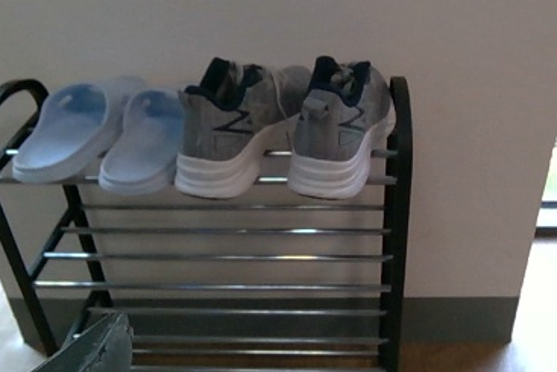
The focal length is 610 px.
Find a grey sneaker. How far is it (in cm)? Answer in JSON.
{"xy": [240, 108], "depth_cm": 61.8}
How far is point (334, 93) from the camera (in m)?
0.60
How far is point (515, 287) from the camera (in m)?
1.03
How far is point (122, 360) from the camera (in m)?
0.10
